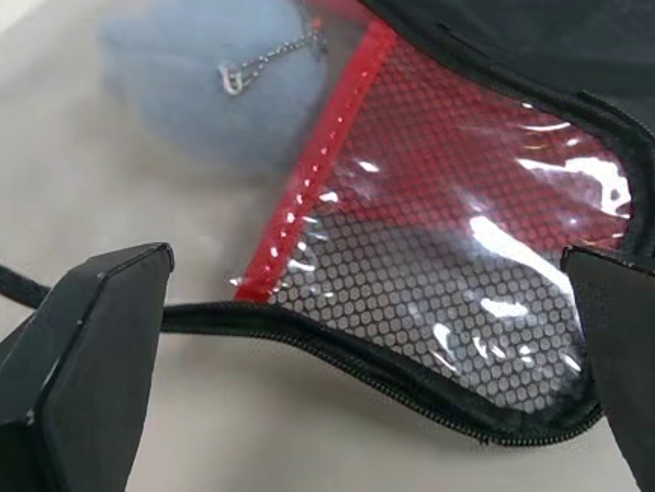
1. Point column 79, row 388 — depth, in cm? Just the number.
6.5
2. What's the depth to point column 348, row 361, in cm? Just the number.
14.8
3. Based on this photo, what's the distance between point column 518, row 280 and point column 348, row 361, in cm? Just the number.
5.4
4. Depth to point column 322, row 302, please. (in cm) Just the number.
15.9
5. How far off is point column 289, row 193 from whoever took this picture, in cm? Just the number.
17.2
6. What's the camera depth reading for point column 472, row 329, in cm? Just the number.
15.8
7. Say whether point column 332, row 212 is located less than 8 centimetres from the camera that shot this. (Y/N)
N
8. Judging from the image, how far is point column 79, row 388 from point column 322, row 302, in cm? Just the number.
9.8
